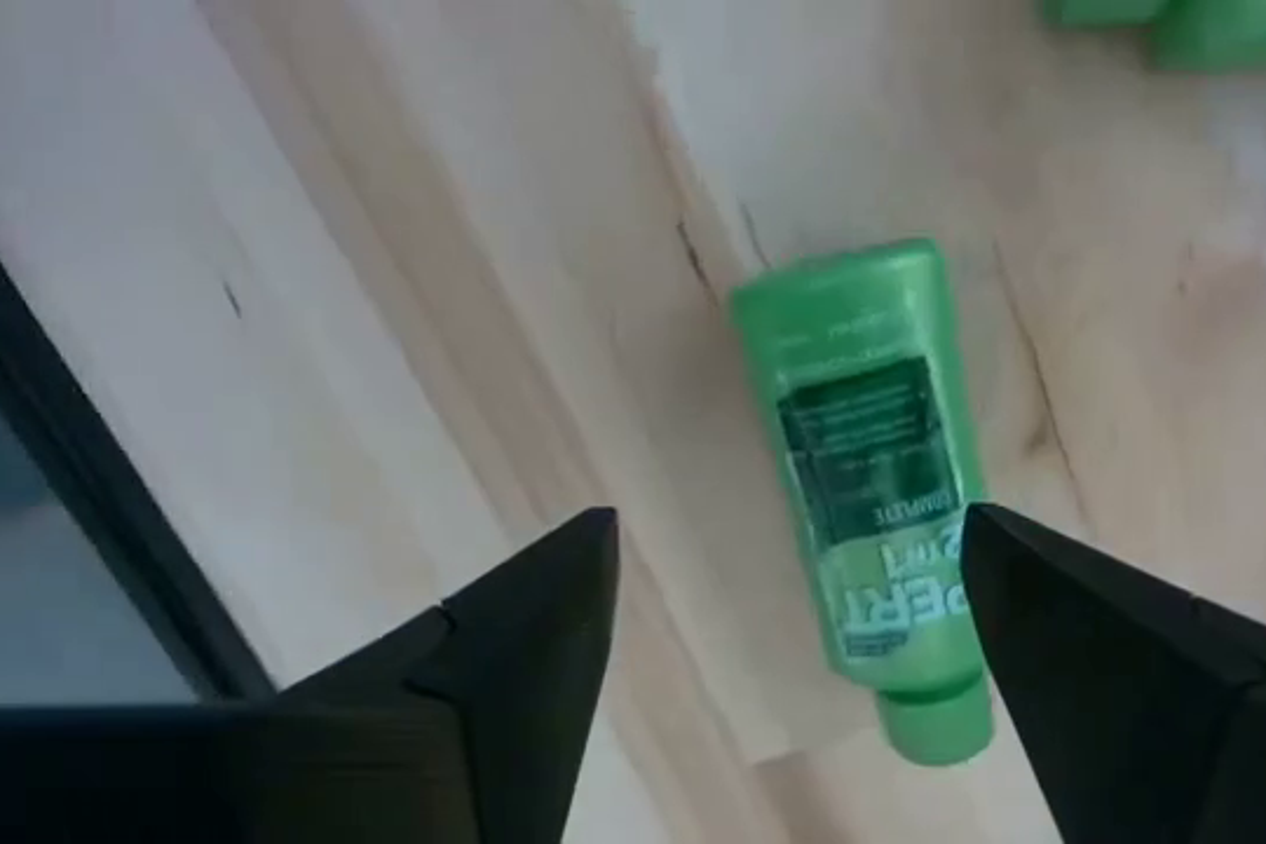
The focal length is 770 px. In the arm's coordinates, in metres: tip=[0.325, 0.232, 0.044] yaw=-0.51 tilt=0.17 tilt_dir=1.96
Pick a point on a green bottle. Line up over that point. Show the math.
Green bottle: at (868, 540)
Where the gripper would land: (816, 497)
Error right in the image: about 0.009 m
Error up in the image: about -0.008 m
Image right, in the arm's axes = (cos(yaw), sin(yaw)) = (cos(-0.51), sin(-0.51)) = (0.873, -0.488)
Image up, in the arm's axes = (-sin(yaw), cos(yaw)) = (0.488, 0.873)
Move = error right * image right + error up * image up = 0.009 * (0.873, -0.488) + (-0.008) * (0.488, 0.873) = (0.004, -0.011) m
Target = tip + move = (0.325, 0.232) + (0.004, -0.011) = (0.329, 0.221) m
Distance to move = sqrt(0.004^2 + (-0.011)^2) = 0.012 m
Already lined up (within 0.02 m)? 0.012 < 0.02, so yes
